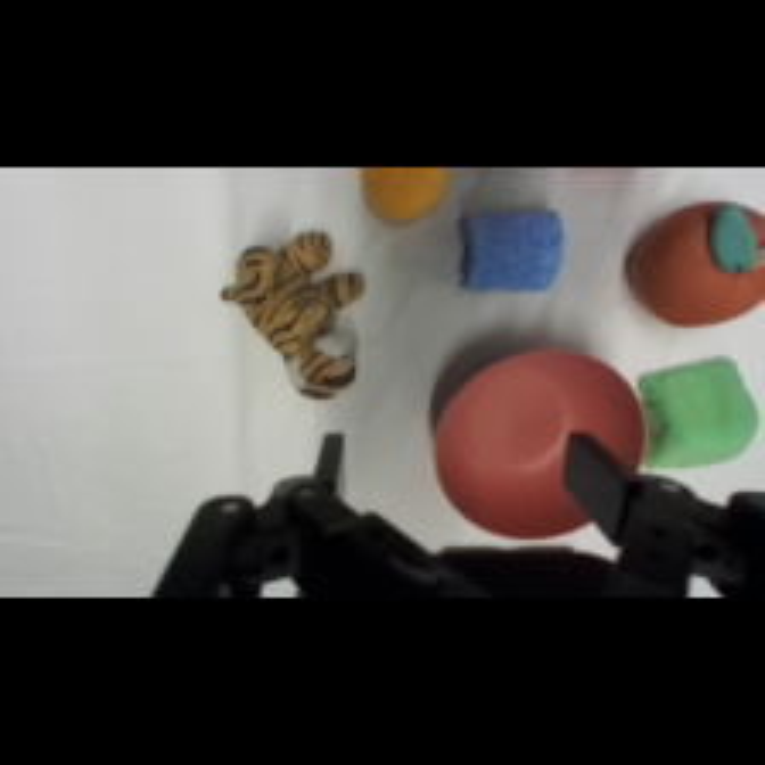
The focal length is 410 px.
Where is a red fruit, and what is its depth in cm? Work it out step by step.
Pixel: (694, 264)
Edge pixels: (694, 206), (694, 326)
Apparent size = 326 - 206 = 120 px
True size: about 8.8 cm
Depth = focal length * true size / apparent size = 410 * 8.8 / 120 = 30.1 cm
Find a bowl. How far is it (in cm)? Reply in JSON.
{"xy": [534, 442], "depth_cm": 41.1}
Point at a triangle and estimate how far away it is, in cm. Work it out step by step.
Pixel: (698, 414)
Edge pixels: (694, 364), (704, 463)
Apparent size = sqrt((704 - 694)^2 + (463 - 364)^2) = 100 px
True size: about 8.9 cm
Depth = focal length * true size / apparent size = 410 * 8.9 / 100 = 36.5 cm
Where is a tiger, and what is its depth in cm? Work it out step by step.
Pixel: (298, 312)
Edge pixels: (260, 248), (353, 362)
Apparent size = sqrt((353 - 260)^2 + (362 - 248)^2) = 147 px
True size: about 11.2 cm
Depth = focal length * true size / apparent size = 410 * 11.2 / 147 = 31.2 cm
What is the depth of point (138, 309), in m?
0.380
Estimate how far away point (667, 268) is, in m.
0.313
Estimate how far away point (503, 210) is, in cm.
34.9
